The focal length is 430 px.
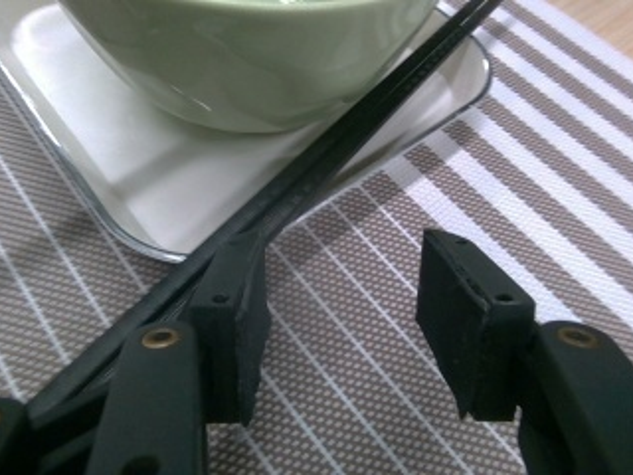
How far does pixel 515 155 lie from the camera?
0.550 feet

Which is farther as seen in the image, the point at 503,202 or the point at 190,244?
the point at 503,202

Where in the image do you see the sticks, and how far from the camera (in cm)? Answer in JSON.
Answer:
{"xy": [349, 149], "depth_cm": 14.1}

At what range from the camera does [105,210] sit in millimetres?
124

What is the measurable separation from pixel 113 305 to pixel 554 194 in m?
0.155

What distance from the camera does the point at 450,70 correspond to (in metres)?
0.178

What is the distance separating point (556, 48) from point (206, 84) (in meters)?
0.183

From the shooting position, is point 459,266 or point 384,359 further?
point 384,359

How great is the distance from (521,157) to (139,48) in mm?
140

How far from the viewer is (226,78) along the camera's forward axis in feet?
0.330

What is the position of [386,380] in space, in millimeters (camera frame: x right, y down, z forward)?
(19, 40, 119)

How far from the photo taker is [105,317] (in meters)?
0.116

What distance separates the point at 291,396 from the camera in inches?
4.45

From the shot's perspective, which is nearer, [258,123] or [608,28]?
[258,123]

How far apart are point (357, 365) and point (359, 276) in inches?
1.07

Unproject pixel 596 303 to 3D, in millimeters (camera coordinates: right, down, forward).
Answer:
(90, 21, 141)

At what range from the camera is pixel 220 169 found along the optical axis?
0.144 metres

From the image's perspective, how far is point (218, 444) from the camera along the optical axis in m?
0.105

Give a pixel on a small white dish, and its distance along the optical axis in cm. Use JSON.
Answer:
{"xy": [180, 187], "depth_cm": 13.8}
